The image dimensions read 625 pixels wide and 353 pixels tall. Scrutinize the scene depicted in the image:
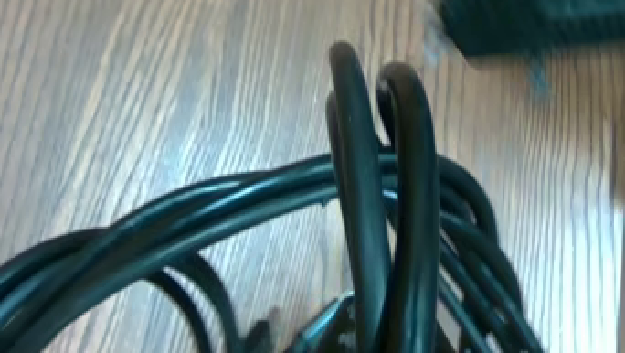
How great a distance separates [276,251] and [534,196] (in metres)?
0.170

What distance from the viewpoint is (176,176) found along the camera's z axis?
389mm

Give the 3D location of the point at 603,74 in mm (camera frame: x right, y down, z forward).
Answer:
(205, -71, 391)

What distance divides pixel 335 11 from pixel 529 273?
8.54 inches

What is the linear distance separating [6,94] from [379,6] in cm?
24.7

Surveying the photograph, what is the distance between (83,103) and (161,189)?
77mm

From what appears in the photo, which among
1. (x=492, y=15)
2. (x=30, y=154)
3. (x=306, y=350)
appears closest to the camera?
(x=492, y=15)

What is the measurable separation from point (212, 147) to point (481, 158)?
0.174 m

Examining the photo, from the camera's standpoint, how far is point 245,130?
0.392 meters

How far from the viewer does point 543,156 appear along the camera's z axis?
383 mm

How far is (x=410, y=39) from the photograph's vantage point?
0.399m

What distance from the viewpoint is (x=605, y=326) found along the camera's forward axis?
14.32 inches

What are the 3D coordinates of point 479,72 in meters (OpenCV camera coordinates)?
(0.115, -0.071, 0.394)

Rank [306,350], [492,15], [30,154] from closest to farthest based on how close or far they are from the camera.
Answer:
[492,15] → [306,350] → [30,154]

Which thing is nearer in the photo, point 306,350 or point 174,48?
point 306,350

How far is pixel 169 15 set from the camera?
40.8 cm

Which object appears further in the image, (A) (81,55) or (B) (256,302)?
(A) (81,55)

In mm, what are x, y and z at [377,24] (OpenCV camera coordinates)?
(45, -105, 402)

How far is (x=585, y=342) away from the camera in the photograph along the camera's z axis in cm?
36.3

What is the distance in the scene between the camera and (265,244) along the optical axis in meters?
0.380

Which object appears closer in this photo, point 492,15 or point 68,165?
point 492,15

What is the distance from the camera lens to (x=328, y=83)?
39.7cm

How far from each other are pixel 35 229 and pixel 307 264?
0.539 feet
